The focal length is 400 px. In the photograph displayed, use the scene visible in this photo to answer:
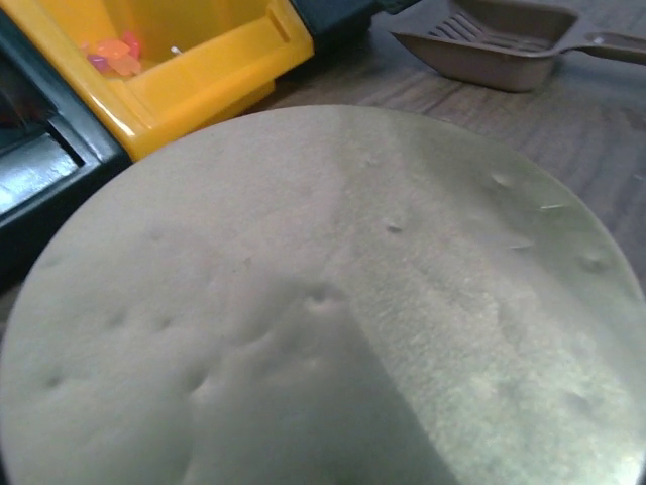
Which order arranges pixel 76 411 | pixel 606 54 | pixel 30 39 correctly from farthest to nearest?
pixel 606 54, pixel 30 39, pixel 76 411

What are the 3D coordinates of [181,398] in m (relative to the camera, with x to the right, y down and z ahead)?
(-0.016, 0.016, 0.042)

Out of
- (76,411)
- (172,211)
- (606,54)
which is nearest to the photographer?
(76,411)

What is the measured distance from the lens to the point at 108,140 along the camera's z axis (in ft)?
0.460

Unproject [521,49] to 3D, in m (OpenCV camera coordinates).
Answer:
(0.130, -0.132, 0.263)

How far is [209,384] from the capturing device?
0.143 ft

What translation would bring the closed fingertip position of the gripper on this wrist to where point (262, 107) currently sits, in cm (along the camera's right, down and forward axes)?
(-3.8, -11.4, 13.2)

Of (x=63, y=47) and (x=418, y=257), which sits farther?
(x=63, y=47)

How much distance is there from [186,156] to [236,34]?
0.140 metres

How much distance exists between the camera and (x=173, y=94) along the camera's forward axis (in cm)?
16.0

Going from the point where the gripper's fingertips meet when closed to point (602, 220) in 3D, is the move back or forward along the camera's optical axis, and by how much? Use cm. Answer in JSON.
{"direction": "forward", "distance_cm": 5.5}

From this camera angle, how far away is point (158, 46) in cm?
26.5

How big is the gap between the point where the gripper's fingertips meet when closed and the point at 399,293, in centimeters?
5.3

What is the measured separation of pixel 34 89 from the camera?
0.131m

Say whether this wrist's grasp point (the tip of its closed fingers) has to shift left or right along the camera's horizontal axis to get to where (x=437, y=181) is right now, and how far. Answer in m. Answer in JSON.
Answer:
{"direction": "right", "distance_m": 0.019}

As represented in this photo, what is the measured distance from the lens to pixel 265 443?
0.130ft

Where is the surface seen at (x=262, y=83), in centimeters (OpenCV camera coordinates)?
(-3.1, -7.9, 19.2)

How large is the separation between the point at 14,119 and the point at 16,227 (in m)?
0.067

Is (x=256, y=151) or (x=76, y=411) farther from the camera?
(x=256, y=151)

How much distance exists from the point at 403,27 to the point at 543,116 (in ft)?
0.346

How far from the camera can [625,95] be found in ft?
0.703

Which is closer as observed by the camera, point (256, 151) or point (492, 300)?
point (492, 300)

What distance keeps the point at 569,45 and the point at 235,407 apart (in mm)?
253

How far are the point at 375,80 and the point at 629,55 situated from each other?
0.135 metres

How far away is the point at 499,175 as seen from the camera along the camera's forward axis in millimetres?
70

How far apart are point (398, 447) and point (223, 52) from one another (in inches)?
7.33

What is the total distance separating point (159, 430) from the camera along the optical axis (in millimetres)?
40
